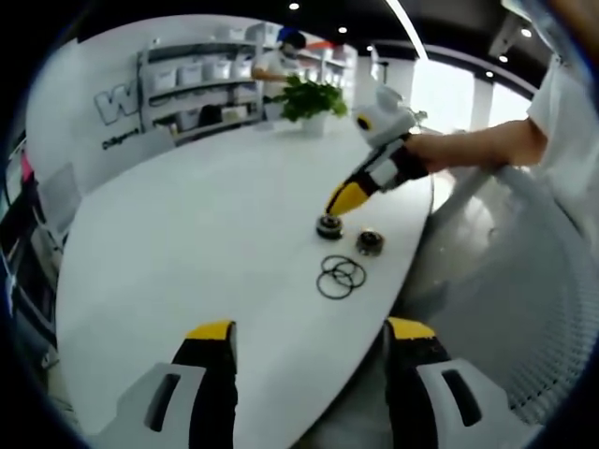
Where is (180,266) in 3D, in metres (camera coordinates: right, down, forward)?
(-0.182, 0.052, 0.245)

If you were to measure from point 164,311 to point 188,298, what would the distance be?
0.129ft

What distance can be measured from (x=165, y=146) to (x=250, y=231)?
1162mm

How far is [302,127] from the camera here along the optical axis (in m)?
0.900

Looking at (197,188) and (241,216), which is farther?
(197,188)

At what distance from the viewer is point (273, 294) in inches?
8.65

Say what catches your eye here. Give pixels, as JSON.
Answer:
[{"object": "rings", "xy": [339, 277]}]

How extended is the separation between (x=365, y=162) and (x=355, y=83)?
4.946m

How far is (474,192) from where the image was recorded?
0.253m

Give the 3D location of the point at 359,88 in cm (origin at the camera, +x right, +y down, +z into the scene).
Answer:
(134.8, -353.5, 390.2)

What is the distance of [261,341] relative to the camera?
0.568 feet

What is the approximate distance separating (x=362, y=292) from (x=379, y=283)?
26 mm

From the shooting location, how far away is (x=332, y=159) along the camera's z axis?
0.593m

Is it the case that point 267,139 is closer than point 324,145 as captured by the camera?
No

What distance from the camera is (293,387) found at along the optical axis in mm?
137

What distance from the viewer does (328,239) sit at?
11.58 inches

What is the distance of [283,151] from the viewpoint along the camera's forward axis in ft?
2.177

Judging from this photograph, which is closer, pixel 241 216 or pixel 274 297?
pixel 274 297
